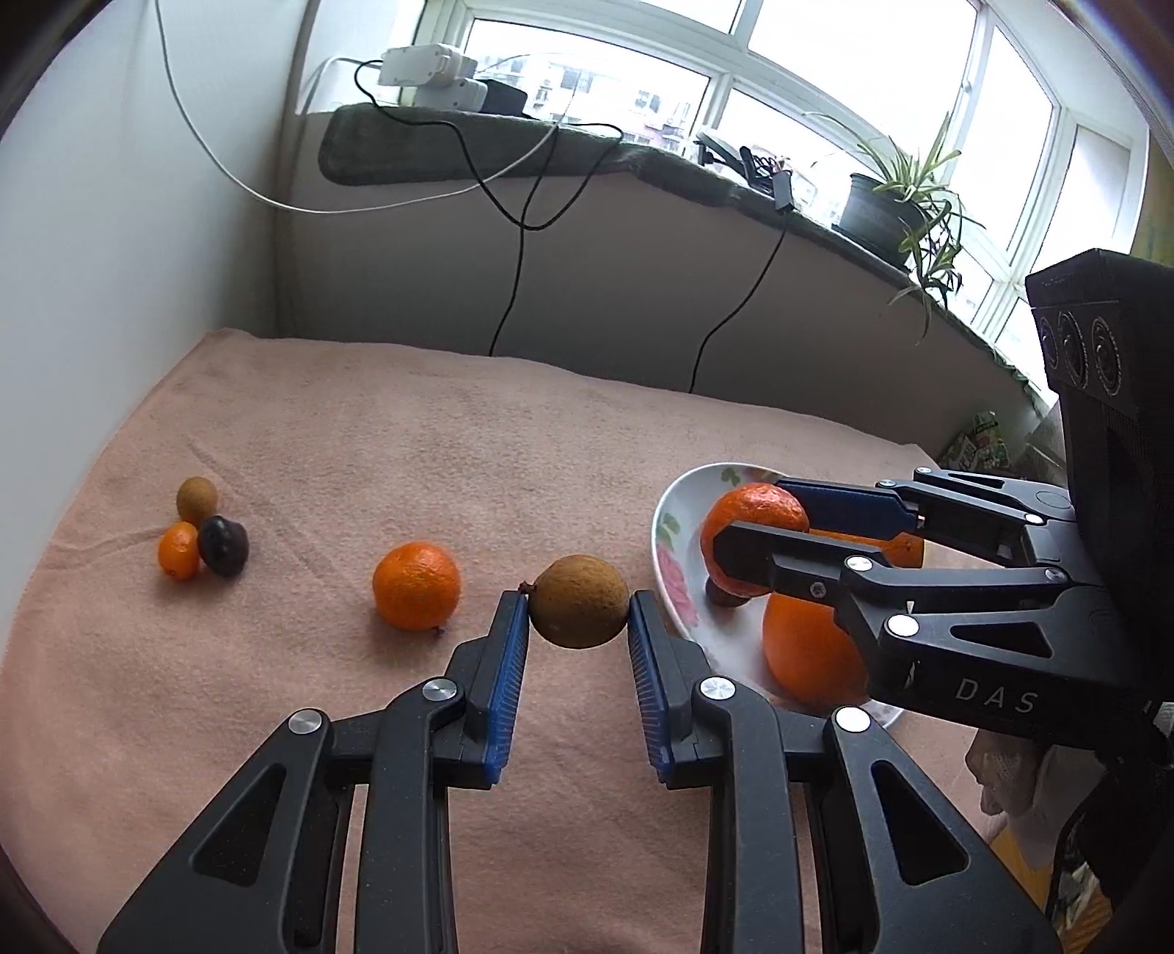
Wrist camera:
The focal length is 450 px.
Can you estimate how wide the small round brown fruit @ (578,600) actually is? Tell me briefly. Just about 2.6 cm.
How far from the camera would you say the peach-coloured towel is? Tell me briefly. It's 26.0 cm away.
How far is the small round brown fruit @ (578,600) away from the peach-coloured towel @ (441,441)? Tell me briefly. 17.9 cm or so.
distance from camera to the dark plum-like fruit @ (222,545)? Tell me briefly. Looks like 15.3 cm.
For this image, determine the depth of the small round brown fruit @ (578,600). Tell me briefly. Around 11.1 cm.
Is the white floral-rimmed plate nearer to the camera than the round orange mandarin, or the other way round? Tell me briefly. The round orange mandarin, I think.
